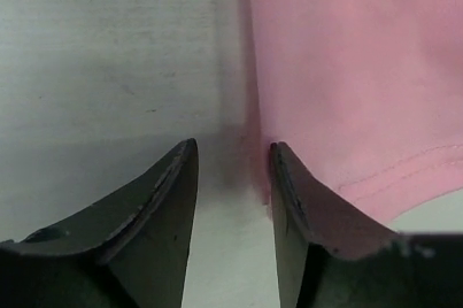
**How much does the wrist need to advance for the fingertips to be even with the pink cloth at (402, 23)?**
0.050m

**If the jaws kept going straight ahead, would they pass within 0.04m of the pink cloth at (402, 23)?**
No

